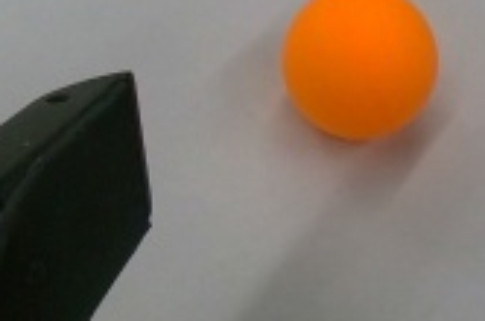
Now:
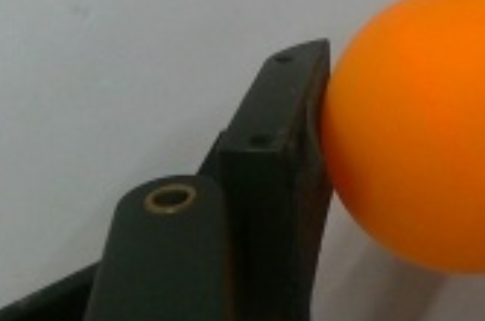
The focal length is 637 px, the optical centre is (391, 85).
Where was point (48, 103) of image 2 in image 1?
[59, 24]
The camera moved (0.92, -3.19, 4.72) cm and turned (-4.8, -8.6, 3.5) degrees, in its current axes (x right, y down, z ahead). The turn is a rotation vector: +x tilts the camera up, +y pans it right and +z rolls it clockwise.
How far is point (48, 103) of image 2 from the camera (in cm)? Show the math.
In image 1: (59, 24)
Lens distortion: small
Without the rotation = (59, 24) rotated by (4.8, 8.6, -3.5) degrees = (166, -8)
Parallax in x = 166 - 48 = 118 px
Pixels from centre = 166 - 391 = -225 px
Depth = (focal length * move right - pixels from centre * move ahead) / parallax = (637 * 0.92 - (-225) * 4.72) / 118 = (586.04 - (-1062)) / 118 = 1648.04 / 118 = 14.0 cm
